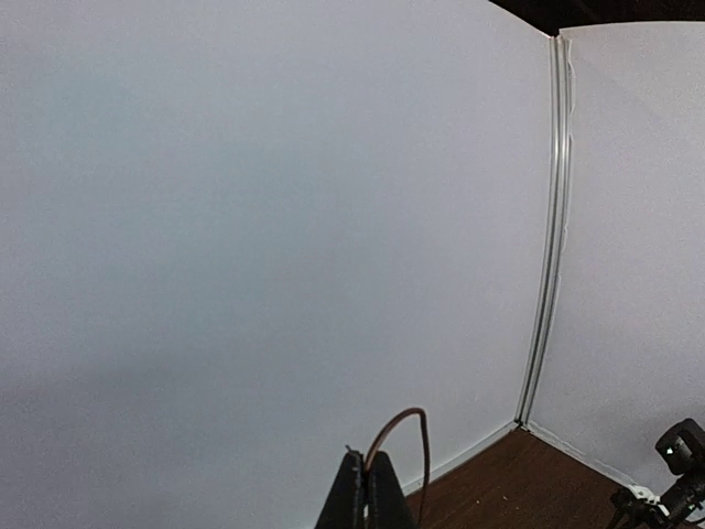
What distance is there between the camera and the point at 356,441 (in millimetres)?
578

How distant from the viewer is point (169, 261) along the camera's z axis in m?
0.368

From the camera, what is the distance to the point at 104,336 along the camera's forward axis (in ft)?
1.116

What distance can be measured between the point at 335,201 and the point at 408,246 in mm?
139

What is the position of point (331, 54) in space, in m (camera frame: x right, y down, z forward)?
(-0.038, -0.276, 0.407)

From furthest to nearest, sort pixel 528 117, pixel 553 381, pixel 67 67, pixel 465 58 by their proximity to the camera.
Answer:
pixel 553 381 > pixel 528 117 > pixel 465 58 > pixel 67 67

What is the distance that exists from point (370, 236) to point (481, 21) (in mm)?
442

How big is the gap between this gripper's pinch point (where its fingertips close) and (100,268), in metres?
0.367

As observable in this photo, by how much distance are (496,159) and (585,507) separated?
0.711 meters

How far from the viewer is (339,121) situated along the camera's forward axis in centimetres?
43.9

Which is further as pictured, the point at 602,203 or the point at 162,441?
the point at 602,203

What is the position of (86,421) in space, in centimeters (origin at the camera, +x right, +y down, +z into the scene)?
(-33.2, 17.6, 33.9)

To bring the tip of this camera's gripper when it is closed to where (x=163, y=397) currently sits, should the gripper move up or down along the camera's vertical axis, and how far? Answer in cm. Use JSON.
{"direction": "down", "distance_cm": 9.5}

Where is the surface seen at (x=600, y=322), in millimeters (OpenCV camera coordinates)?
(520, 101, 688)

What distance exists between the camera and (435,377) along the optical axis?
0.647 metres

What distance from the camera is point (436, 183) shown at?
1.798 feet

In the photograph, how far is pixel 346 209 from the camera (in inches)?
18.69

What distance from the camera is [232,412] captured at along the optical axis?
1.464ft

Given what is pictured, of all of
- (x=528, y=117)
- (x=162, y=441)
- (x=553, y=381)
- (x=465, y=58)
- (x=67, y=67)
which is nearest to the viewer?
(x=67, y=67)

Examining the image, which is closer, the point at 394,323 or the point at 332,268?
the point at 332,268

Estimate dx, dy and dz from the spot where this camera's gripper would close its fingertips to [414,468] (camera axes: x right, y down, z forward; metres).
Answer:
(0.108, 0.343, 0.594)

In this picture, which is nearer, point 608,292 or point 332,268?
point 332,268

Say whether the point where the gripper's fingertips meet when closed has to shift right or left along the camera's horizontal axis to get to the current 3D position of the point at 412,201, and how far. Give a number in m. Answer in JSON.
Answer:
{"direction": "right", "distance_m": 0.073}

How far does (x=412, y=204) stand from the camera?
1.742 feet

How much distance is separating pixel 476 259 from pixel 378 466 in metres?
0.596

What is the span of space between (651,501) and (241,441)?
0.614m

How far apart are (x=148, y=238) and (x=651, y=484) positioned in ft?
3.417
